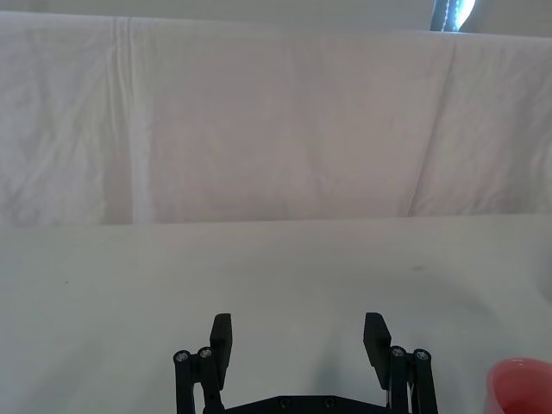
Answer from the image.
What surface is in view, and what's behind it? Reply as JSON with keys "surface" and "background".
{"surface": "plain white tabletop", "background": "hanging white cloth"}
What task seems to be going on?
Unclear; nothing is being held
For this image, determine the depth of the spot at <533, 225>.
Close to 59.6 centimetres.
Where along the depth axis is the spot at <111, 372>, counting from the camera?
Looks like 30.4 centimetres.
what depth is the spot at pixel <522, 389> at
I'd say 23.9 centimetres.
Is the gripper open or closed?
Open
